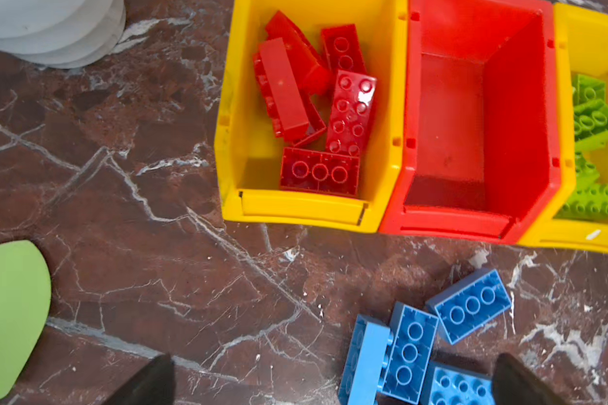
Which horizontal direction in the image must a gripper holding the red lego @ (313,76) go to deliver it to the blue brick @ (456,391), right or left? right
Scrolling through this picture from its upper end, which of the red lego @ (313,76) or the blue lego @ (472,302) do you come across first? the red lego
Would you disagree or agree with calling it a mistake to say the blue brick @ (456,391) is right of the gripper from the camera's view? disagree
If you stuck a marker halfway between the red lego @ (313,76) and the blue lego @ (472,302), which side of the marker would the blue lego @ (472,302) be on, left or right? right
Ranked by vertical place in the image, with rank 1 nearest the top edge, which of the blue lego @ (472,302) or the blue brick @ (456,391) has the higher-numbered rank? the blue brick
